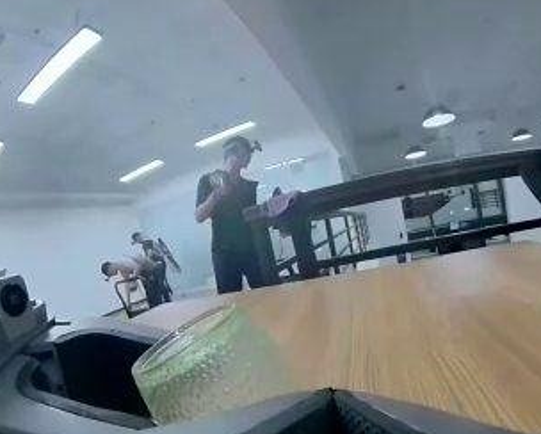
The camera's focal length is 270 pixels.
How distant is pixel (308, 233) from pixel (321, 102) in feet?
about 7.4 ft

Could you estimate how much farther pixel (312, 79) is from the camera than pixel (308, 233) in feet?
about 4.4 ft

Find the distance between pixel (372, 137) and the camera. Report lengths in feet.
about 17.9 ft

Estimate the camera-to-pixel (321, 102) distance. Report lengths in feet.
about 8.9 ft

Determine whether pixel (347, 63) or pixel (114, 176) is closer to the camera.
pixel (347, 63)

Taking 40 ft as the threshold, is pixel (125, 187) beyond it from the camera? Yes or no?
no

